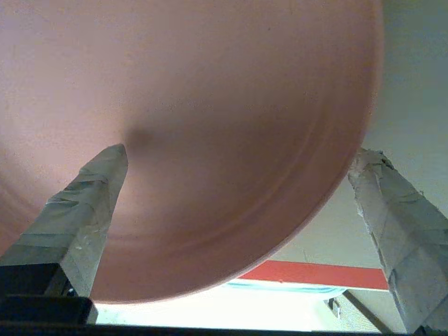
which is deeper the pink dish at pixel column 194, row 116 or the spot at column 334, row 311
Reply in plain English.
Between the pink dish at pixel column 194, row 116 and the spot at column 334, row 311, the object deeper in the scene is the spot at column 334, row 311.
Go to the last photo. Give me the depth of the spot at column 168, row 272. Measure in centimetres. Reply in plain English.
The depth of the spot at column 168, row 272 is 11.7 cm.
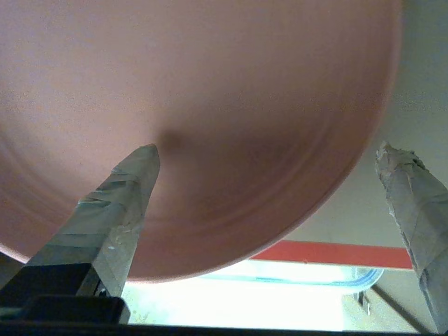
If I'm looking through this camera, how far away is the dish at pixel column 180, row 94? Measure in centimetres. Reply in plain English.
The dish at pixel column 180, row 94 is at a depth of 14.4 cm.
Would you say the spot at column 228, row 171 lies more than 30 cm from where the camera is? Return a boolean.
False
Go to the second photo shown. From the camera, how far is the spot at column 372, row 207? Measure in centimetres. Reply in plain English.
From the look of it, the spot at column 372, row 207 is 13.5 cm from the camera.
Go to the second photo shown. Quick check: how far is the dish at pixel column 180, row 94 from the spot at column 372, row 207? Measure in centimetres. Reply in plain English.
The distance from the dish at pixel column 180, row 94 to the spot at column 372, row 207 is 10.5 cm.
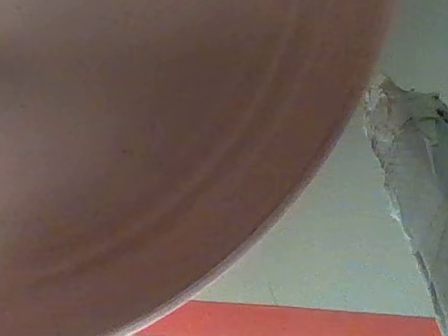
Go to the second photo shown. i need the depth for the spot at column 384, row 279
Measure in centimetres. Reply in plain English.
The spot at column 384, row 279 lies at roughly 36.3 cm from the camera.
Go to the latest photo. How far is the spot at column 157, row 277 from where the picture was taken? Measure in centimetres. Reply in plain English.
The z-distance from the camera to the spot at column 157, row 277 is 11.9 cm.
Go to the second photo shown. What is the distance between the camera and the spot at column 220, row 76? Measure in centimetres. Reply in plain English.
The spot at column 220, row 76 sits 14.2 cm from the camera.
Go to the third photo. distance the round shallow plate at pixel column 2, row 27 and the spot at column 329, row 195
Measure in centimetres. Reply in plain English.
Measured in 3D, the distance from the round shallow plate at pixel column 2, row 27 to the spot at column 329, row 195 is 9.0 cm.
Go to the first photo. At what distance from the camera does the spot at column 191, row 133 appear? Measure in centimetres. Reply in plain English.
From where the picture was taken, the spot at column 191, row 133 is about 13.6 cm away.
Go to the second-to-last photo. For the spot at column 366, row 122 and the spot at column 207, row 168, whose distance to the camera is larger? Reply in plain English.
Of the spot at column 366, row 122 and the spot at column 207, row 168, the one sitting further away is the spot at column 207, row 168.
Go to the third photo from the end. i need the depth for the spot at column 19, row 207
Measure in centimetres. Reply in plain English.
In camera coordinates, the spot at column 19, row 207 has a depth of 12.1 cm.
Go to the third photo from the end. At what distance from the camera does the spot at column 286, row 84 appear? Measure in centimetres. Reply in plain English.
The spot at column 286, row 84 appears at a camera distance of 13.3 cm.
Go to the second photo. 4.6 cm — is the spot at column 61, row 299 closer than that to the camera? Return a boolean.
False
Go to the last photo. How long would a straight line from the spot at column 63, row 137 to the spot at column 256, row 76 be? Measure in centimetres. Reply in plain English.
The direct distance between the spot at column 63, row 137 and the spot at column 256, row 76 works out to 4.8 cm.
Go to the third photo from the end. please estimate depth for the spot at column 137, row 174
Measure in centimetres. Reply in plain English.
Measured from the camera, the spot at column 137, row 174 is 13.0 cm away.
